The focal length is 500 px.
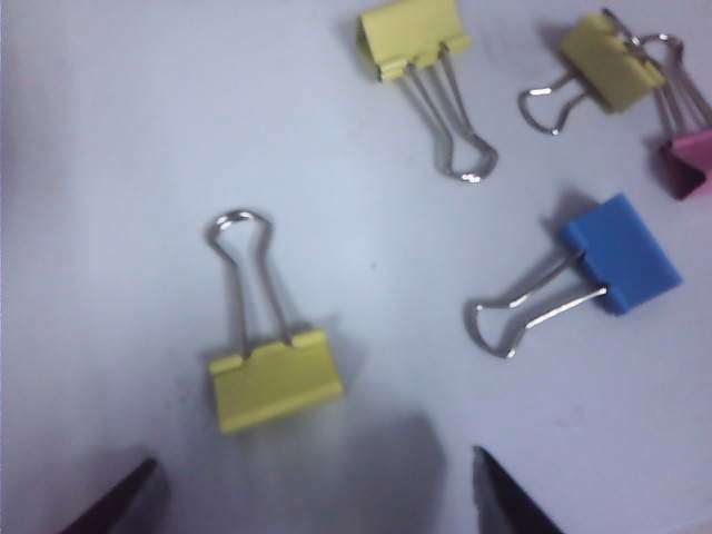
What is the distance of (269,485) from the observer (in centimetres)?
10.4

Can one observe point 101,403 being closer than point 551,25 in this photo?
Yes

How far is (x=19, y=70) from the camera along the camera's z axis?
0.376ft

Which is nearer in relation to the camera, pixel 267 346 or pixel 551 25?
pixel 267 346

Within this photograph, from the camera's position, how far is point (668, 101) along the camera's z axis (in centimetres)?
13.1

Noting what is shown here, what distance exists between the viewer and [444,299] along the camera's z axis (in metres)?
0.12

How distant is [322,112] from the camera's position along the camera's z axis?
12.1 cm

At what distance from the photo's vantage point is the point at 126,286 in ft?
0.35

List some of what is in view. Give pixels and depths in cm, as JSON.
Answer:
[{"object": "pink clip", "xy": [689, 161], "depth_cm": 12.4}, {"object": "blue clip", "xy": [620, 268], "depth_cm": 11.6}]

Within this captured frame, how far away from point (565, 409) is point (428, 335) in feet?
0.11

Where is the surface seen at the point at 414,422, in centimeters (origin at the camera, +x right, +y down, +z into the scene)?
(1.1, 3.3, 10.9)

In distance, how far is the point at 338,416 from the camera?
108 millimetres

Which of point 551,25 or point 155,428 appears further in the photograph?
point 551,25

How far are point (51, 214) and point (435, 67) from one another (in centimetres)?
9.5

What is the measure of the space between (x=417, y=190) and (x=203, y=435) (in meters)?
0.07

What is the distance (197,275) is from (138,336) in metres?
0.02

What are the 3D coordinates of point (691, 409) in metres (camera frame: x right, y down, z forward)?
(0.075, 0.033, 0.117)

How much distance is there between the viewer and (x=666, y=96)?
0.432 feet
